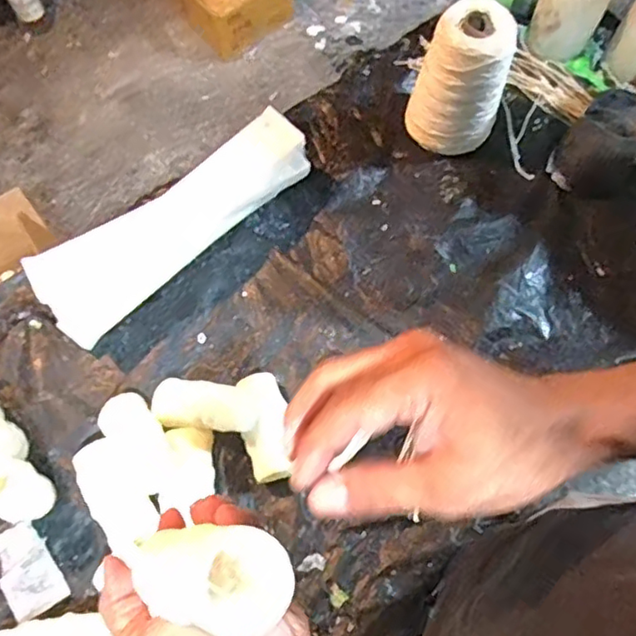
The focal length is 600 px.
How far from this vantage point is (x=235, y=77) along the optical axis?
1.918 m

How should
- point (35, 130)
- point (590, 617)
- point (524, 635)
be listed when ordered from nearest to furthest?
point (590, 617) → point (524, 635) → point (35, 130)

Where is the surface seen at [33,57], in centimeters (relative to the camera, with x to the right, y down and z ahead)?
(-101.0, -92.4, 212.2)

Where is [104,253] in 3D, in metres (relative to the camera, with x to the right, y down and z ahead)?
(-0.263, -0.079, 0.735)

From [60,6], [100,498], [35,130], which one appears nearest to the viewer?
[100,498]

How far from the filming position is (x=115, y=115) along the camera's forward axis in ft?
6.386

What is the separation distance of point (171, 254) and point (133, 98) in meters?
1.387

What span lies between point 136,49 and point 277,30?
70.1 cm

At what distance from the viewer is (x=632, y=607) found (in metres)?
0.256

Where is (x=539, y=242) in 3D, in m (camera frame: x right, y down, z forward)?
(0.294, -0.100, 0.792)

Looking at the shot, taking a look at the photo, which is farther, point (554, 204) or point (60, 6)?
point (60, 6)

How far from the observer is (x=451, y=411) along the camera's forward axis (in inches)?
10.44

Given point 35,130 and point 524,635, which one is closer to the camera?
point 524,635

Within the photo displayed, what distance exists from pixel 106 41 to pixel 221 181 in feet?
6.226

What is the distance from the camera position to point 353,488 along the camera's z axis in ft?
0.922

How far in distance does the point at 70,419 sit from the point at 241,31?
1638mm

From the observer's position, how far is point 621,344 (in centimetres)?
73.5

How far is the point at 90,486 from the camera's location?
0.659 metres

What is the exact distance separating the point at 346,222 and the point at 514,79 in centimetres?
34.5

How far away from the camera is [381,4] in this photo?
6.821ft

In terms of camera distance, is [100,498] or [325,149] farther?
[325,149]

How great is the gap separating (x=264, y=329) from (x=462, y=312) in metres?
0.252

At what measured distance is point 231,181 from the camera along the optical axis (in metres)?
0.768
